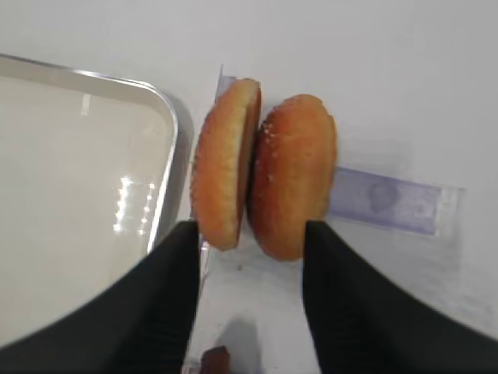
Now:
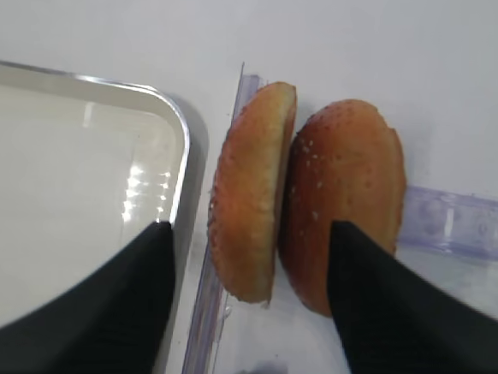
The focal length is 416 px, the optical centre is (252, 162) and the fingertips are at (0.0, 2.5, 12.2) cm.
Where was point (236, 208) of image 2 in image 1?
[210, 168]
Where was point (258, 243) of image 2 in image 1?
[226, 193]
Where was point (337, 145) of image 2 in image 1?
[288, 126]
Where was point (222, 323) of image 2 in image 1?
[203, 283]
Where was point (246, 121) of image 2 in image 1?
[219, 105]
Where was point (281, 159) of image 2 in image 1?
[244, 132]
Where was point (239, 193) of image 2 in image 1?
[212, 157]
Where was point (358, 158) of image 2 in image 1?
[302, 135]
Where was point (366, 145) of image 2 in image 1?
[309, 126]
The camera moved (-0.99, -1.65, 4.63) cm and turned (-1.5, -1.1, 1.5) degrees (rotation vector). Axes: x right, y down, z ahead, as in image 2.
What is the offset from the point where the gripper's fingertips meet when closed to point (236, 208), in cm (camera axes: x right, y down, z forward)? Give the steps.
In image 1: (210, 168)
Lens distortion: small
Without the rotation = (210, 168) rotated by (1.5, 1.1, -1.5) degrees = (218, 158)
Parallax in y = 158 - 208 = -50 px
Pixels from centre = 158 - 162 = -4 px
Depth = (focal length * move down - pixels from centre * move ahead) / parallax = (416 * (-1.65) - (-4) * 4.63) / (-50) = (-686.4 - (-18.52)) / (-50) = -667.88 / (-50) = 13.4 cm
Right of the camera = (x - centre x) * depth / focal length = (236 - 252) * 13.4 / 416 = -0.5 cm
Down from the camera = (y - centre y) * depth / focal length = (208 - 162) * 13.4 / 416 = 1.5 cm
Offset = (right, down, depth) - fingertips = (-0.5, 1.5, 13.4) - (0.0, 2.5, 12.2) = (-0.5, -1.0, 1.2) cm
If I closed now, would that point be between the fingertips? maybe
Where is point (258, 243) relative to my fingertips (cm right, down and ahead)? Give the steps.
In image 1: (226, 193)
Lens distortion: small
Without the rotation = (226, 193) rotated by (1.5, 1.1, -1.5) degrees = (235, 183)
Parallax in y = 183 - 243 = -60 px
Pixels from centre = 183 - 162 = 21 px
Depth = (focal length * move down - pixels from centre * move ahead) / parallax = (416 * (-1.65) - 21 * 4.63) / (-60) = (-686.4 - 97.23) / (-60) = -783.63 / (-60) = 13.1 cm
Right of the camera = (x - centre x) * depth / focal length = (258 - 252) * 13.1 / 416 = 0.2 cm
Down from the camera = (y - centre y) * depth / focal length = (243 - 162) * 13.1 / 416 = 2.6 cm
Offset = (right, down, depth) - fingertips = (0.2, 2.6, 13.1) - (0.0, 2.5, 12.2) = (0.2, 0.1, 0.9) cm
If I closed now, would that point be between the fingertips? maybe
